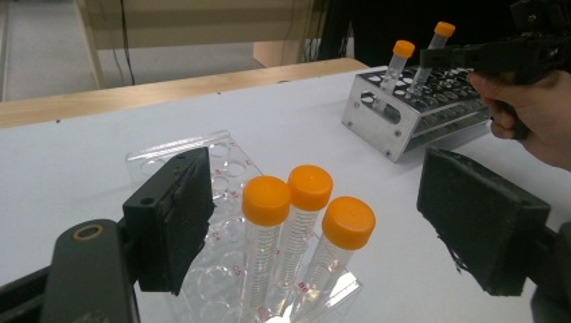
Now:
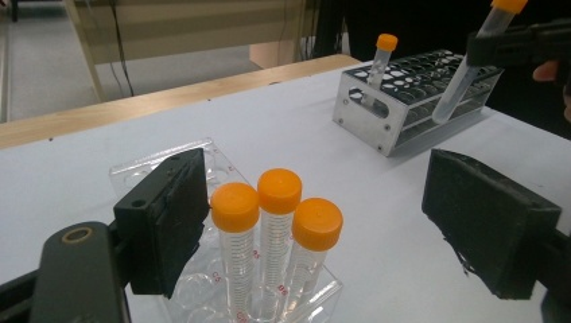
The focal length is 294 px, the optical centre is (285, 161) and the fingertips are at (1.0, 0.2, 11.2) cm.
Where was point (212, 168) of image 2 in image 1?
[228, 162]
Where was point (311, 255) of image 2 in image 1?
[337, 253]
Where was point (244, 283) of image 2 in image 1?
[264, 278]
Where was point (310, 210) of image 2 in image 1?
[343, 208]
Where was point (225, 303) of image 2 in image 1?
[239, 297]
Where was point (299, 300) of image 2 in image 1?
[318, 299]
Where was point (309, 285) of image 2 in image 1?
[330, 284]
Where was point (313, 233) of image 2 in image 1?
[345, 231]
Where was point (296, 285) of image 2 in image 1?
[318, 283]
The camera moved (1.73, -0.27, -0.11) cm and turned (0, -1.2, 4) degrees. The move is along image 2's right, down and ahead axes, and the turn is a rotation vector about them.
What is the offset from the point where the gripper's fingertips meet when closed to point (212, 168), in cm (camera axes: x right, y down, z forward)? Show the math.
In image 1: (228, 162)
Lens distortion: small
Without the rotation = (228, 162) rotated by (0, 1.2, -4) degrees = (235, 166)
Parallax in x = 235 - 212 = 23 px
Pixels from centre = 235 - 285 = -50 px
Depth = (focal length · move right - pixels from centre · move ahead) / parallax = (294 · 1.73 - (-50) · (-0.11)) / 23 = (508.62 - 5.5) / 23 = 503.12 / 23 = 21.9 cm
Right of the camera = (x - centre x) · depth / focal length = (212 - 285) · 21.9 / 294 = -5.4 cm
Down from the camera = (y - centre y) · depth / focal length = (168 - 161) · 21.9 / 294 = 0.5 cm
From the fingertips = (right, down, depth) - fingertips = (-5.4, 0.5, 21.9) - (1.0, 0.2, 11.2) = (-6.4, 0.3, 10.7) cm
Between the fingers? no
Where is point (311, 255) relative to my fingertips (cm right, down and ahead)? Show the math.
In image 1: (337, 253)
Lens distortion: small
Without the rotation = (337, 253) rotated by (0, 1.2, -4) degrees = (350, 249)
Parallax in x = 350 - 311 = 39 px
Pixels from centre = 350 - 285 = 65 px
Depth = (focal length · move right - pixels from centre · move ahead) / parallax = (294 · 1.73 - 65 · (-0.11)) / 39 = (508.62 - (-7.15)) / 39 = 515.77 / 39 = 13.2 cm
Right of the camera = (x - centre x) · depth / focal length = (311 - 285) · 13.2 / 294 = 1.2 cm
Down from the camera = (y - centre y) · depth / focal length = (255 - 161) · 13.2 / 294 = 4.2 cm
From the fingertips = (right, down, depth) - fingertips = (1.2, 4.2, 13.2) - (1.0, 0.2, 11.2) = (0.2, 4.0, 2.0) cm
Between the fingers? no
